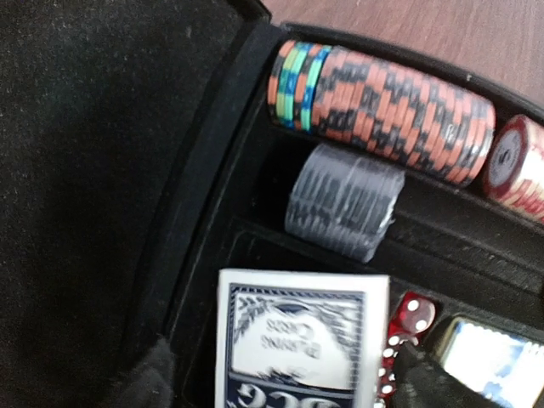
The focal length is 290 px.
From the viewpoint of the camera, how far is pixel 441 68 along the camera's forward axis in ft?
0.33

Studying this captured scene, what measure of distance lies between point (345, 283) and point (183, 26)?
0.400 ft

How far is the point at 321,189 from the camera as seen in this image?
0.10 metres

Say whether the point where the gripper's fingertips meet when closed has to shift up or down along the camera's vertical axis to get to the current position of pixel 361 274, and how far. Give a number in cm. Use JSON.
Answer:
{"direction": "up", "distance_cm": 2.8}

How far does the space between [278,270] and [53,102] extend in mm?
109

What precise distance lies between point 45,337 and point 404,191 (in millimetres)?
167

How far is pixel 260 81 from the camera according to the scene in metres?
0.11

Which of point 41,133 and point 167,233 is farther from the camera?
point 167,233

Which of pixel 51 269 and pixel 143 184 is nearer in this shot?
pixel 51 269

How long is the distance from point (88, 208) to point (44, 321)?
0.168ft

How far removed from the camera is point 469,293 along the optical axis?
107mm

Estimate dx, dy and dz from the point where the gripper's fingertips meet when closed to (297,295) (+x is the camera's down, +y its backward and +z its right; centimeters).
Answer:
(-2.1, -1.3, 0.6)

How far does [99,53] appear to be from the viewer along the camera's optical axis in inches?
2.99

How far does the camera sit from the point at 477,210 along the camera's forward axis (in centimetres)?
10.5

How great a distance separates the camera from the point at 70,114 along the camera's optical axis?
0.08 m

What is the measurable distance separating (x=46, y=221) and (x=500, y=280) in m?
0.20

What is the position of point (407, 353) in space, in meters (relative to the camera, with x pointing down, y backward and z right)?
(0.047, -0.081, 0.043)

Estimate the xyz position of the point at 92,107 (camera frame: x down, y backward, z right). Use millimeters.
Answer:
(-37, -81, -66)

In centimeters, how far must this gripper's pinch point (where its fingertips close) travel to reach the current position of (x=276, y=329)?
1.5

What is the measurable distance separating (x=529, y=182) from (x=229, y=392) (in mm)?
148

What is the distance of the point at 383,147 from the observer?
0.339ft

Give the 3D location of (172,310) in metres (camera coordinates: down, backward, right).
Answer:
(0.041, -0.110, -0.045)

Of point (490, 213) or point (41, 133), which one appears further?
point (490, 213)

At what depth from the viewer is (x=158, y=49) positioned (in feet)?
0.30

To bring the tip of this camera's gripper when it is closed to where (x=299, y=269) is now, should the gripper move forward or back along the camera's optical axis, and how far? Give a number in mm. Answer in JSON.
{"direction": "forward", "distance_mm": 24}
